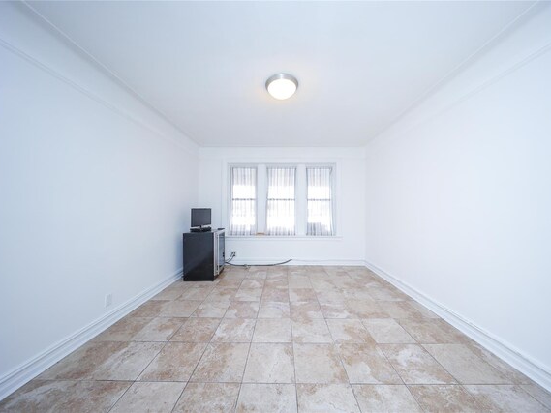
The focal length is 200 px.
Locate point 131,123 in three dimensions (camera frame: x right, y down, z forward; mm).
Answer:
(-1741, -1009, 2476)

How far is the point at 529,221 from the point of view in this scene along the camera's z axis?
4.61 ft

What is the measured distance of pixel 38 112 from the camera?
5.14ft

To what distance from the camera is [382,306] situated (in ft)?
8.18

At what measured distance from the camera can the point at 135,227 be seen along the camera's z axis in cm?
254

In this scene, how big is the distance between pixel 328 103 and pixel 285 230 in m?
2.73

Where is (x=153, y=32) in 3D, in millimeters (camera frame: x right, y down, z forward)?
(-922, -1326, 1547)

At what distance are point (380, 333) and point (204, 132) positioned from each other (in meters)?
3.80

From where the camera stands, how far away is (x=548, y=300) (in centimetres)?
130

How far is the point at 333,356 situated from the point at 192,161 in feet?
12.8

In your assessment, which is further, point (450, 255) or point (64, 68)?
point (450, 255)

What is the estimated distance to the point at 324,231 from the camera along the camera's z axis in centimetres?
440

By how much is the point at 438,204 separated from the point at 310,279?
2222 millimetres

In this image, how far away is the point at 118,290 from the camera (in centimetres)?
228

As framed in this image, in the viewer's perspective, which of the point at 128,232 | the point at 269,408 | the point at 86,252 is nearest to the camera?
the point at 269,408

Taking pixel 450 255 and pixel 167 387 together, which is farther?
pixel 450 255

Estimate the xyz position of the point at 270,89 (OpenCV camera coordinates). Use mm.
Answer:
(-41, -1227, 2086)

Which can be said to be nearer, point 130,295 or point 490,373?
point 490,373

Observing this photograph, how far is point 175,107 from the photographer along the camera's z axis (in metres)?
2.71

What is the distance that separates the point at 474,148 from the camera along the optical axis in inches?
71.9

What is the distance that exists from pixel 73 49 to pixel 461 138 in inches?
145

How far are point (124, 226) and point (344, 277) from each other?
11.2 ft

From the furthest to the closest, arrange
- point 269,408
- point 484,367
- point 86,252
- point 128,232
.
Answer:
point 128,232, point 86,252, point 484,367, point 269,408
